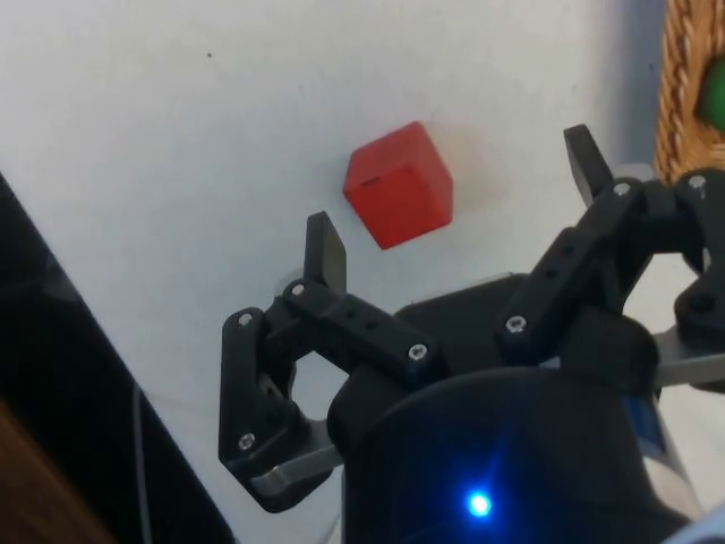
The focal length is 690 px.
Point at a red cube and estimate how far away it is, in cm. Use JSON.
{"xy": [399, 184], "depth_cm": 39.5}
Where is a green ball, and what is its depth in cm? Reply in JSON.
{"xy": [708, 107], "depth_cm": 36.3}
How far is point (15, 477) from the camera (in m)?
0.800
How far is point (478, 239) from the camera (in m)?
0.476
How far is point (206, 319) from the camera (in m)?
0.559
